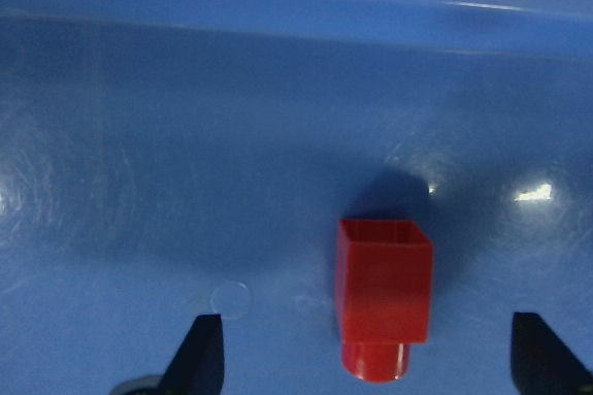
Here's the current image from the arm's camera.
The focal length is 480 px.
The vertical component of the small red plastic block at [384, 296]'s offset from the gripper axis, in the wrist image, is 4 mm up.
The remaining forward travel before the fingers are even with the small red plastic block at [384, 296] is 10 mm.
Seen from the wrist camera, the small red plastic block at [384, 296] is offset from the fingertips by 6 mm to the right.
